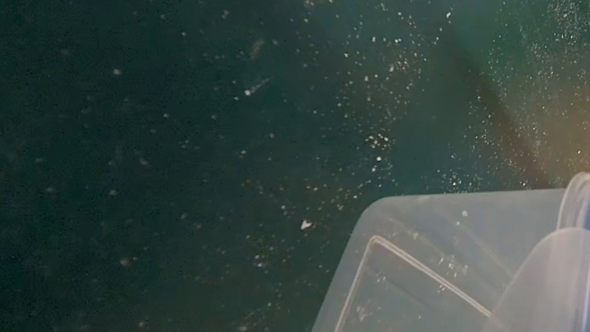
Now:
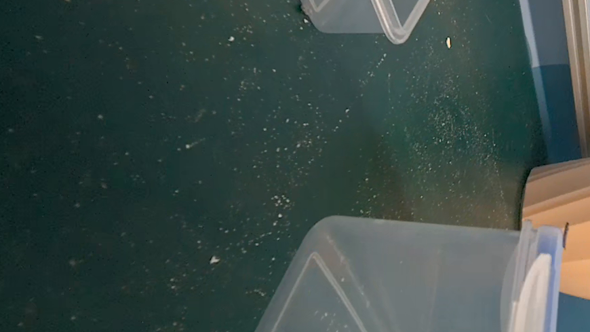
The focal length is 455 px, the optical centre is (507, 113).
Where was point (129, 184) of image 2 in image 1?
[178, 153]
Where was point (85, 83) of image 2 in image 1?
[79, 28]
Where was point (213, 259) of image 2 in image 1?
[305, 224]
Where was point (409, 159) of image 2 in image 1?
[529, 64]
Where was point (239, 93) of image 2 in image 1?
[306, 12]
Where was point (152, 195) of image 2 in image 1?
[213, 161]
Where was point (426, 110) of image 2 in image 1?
[547, 0]
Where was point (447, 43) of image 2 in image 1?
out of view
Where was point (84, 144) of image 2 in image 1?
[101, 112]
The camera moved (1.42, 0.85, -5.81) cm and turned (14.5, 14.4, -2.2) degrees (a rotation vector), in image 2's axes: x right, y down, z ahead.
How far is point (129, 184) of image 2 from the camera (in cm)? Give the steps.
Match in image 1: (178, 153)
Lens distortion: small
Corrected for the turn = (178, 153) rotated by (-14.5, -14.4, 2.2) degrees = (-78, 284)
Disparity in x = -78 - 129 = -207 px
Pixels from centre = -78 - 507 = -585 px
Depth = (focal length × move right - pixels from centre × move ahead) / disparity = (455 × 1.42 - (-585) × (-5.81)) / (-207) = (646.1 - 3398.85) / (-207) = -2752.75 / (-207) = 13.3 cm
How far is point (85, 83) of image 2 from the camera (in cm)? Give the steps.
Match in image 1: (79, 28)
Lens distortion: small
Corrected for the turn = (79, 28) rotated by (-14.5, -14.4, 2.2) degrees = (-190, 111)
Disparity in x = -190 - 85 = -275 px
Pixels from centre = -190 - 507 = -697 px
Depth = (focal length × move right - pixels from centre × move ahead) / disparity = (455 × 1.42 - (-697) × (-5.81)) / (-275) = (646.1 - 4049.57) / (-275) = -3403.47 / (-275) = 12.4 cm
